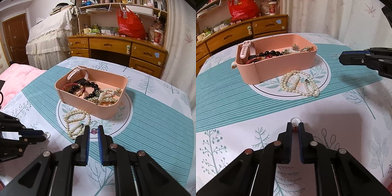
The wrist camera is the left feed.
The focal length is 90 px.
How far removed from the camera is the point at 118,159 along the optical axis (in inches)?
2.39

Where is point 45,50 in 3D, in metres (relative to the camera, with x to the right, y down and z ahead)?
(-0.874, -0.824, 1.225)

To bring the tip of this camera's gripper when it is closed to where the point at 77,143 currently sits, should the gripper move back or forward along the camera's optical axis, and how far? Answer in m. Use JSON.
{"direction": "back", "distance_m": 0.044}

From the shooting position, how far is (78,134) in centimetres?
17.9

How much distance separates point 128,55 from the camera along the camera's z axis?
863mm

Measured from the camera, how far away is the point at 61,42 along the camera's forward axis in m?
1.072

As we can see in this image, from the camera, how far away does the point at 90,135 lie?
18.2 centimetres

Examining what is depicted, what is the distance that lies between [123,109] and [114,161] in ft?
0.572

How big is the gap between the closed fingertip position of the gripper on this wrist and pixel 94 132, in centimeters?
6.7

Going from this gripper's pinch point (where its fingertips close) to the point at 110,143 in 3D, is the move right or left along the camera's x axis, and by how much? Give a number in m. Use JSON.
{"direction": "right", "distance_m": 0.018}

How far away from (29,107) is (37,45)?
1720mm

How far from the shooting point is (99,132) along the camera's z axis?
10.5 centimetres

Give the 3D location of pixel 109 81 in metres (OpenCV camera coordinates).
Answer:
(0.036, -0.053, 0.287)

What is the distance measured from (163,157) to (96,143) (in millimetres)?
158

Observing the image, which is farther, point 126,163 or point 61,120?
point 61,120

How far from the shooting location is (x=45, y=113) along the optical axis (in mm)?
225

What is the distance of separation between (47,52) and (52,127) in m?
1.518

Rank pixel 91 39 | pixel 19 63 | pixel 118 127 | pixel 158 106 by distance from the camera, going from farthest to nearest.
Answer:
1. pixel 19 63
2. pixel 91 39
3. pixel 158 106
4. pixel 118 127

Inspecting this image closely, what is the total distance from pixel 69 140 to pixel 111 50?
3.132 ft

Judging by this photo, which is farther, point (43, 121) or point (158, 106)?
point (158, 106)

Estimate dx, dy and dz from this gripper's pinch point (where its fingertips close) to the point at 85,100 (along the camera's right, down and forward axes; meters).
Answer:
(-0.021, -0.039, 0.064)

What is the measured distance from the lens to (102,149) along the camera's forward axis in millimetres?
76

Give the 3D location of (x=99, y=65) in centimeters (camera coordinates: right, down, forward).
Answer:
(0.8, -14.9, 40.9)

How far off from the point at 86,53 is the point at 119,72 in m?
0.874

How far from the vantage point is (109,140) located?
0.090 metres

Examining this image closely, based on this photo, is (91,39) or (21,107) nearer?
(21,107)

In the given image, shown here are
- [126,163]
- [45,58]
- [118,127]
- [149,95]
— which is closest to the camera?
[126,163]
